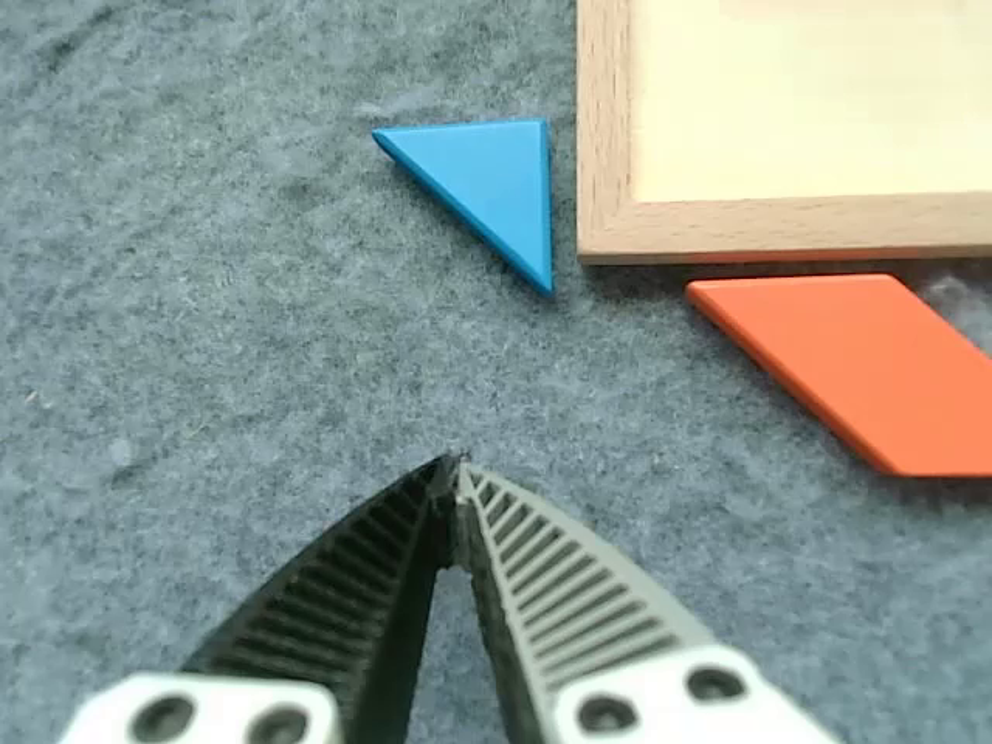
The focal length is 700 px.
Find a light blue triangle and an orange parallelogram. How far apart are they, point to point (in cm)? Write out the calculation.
Light blue triangle: pixel (484, 185), depth: about 13.2 cm
Orange parallelogram: pixel (861, 361), depth: about 12.1 cm
Offset in the image plane: about 7.3 cm
Depth offset = 13.2 - 12.1 = 1.1 cm
Distance = sqrt(offset in the image plane^2 + depth offset^2) = sqrt(7.3^2 + 1.1^2) = 7.4 cm
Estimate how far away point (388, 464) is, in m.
0.139
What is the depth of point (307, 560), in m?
0.099
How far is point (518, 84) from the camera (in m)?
0.142
